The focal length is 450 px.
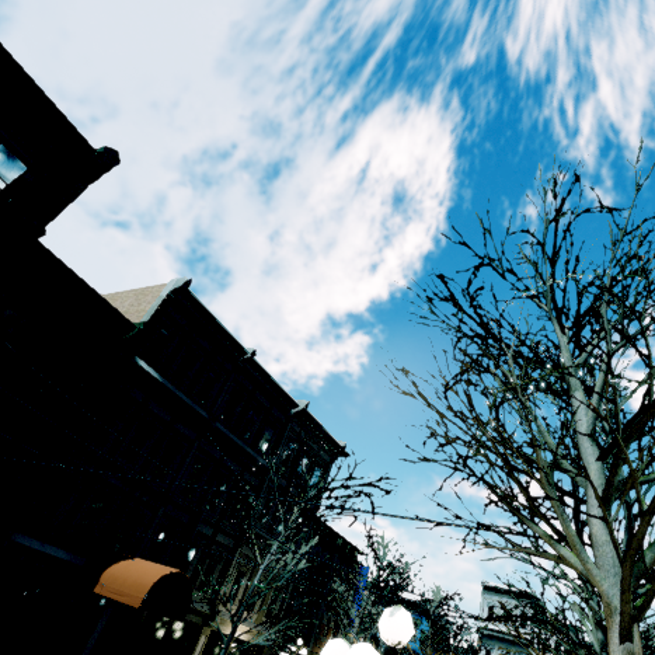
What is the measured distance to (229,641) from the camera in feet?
55.2

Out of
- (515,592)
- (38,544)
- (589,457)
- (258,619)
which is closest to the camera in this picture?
(589,457)

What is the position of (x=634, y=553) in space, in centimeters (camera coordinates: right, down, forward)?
(263, 193, 361)

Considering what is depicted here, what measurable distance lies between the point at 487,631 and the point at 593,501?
50822mm

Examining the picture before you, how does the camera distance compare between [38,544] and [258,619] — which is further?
[258,619]

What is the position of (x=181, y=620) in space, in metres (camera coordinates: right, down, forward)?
(-4.60, 9.51, 14.87)

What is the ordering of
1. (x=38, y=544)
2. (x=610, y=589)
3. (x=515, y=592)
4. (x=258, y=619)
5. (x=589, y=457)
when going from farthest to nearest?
(x=515, y=592)
(x=258, y=619)
(x=38, y=544)
(x=589, y=457)
(x=610, y=589)

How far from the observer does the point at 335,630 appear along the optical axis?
28.7 m

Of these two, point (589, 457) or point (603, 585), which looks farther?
point (589, 457)

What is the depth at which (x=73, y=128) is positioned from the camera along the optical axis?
53.2 feet

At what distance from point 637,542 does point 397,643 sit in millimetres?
2263

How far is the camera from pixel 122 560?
15.8m

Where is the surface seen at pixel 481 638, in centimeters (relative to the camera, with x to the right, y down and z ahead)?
(1584, 3159, 4408)

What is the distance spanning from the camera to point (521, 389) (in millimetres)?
4267

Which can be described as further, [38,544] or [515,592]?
[515,592]

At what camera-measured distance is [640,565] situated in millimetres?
3926

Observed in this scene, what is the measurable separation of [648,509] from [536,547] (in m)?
1.75

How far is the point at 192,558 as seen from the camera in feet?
66.4

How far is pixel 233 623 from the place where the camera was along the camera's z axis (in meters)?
16.3

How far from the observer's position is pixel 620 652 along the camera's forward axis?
11.9 ft

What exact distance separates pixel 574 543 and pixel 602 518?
0.47m

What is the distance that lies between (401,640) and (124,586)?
14700 millimetres

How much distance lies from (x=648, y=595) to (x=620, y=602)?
24 centimetres
